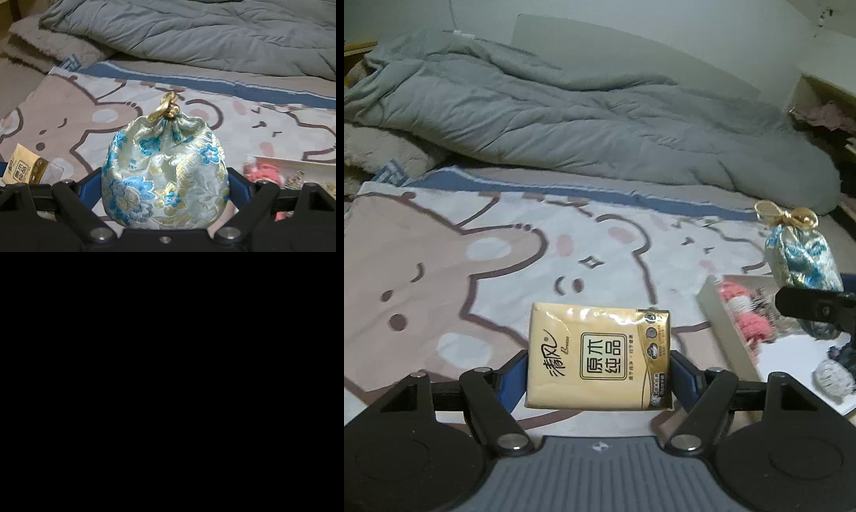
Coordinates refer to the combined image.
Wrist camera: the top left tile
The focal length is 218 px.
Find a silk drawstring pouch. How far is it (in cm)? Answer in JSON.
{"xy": [165, 177], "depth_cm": 11.5}
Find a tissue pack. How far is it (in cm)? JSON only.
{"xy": [23, 170], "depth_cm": 18.4}
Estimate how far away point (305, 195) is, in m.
0.070
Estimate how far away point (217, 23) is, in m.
0.736
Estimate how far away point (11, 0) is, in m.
0.863
